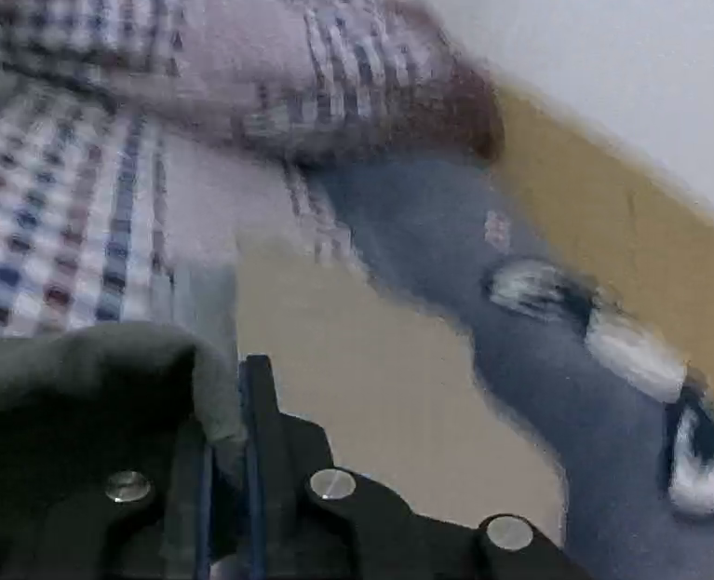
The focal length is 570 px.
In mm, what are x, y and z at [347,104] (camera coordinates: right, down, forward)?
(-10, -320, 964)

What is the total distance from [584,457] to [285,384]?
29.0 cm

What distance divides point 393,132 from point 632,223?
46.5 cm

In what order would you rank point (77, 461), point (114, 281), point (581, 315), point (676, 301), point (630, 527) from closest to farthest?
1. point (77, 461)
2. point (630, 527)
3. point (114, 281)
4. point (581, 315)
5. point (676, 301)

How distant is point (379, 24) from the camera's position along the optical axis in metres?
0.98

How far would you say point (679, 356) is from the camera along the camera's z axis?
74.2 centimetres

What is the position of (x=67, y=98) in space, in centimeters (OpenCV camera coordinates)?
(-42.2, -28.3, 73.4)

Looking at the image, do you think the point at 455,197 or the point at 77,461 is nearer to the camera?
the point at 77,461

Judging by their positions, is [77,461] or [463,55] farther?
[463,55]

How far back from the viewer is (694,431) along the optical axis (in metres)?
0.48

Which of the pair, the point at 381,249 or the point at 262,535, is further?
the point at 381,249

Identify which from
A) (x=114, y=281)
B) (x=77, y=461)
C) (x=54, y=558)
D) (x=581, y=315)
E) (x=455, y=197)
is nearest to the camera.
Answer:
(x=54, y=558)

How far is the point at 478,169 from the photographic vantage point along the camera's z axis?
1080 millimetres

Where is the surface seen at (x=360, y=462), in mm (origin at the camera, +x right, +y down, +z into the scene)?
(6, 113, 366)

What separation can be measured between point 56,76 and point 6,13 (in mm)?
131

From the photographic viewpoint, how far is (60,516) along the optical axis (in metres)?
0.07

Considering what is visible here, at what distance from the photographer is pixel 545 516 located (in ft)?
1.31

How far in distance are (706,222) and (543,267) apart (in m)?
0.29

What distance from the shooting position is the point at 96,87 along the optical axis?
774 millimetres

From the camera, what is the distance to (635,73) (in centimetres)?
97.8

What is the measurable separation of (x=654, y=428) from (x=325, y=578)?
517mm

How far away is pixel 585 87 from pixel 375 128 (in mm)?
476

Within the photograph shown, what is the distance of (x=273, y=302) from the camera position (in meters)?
0.46
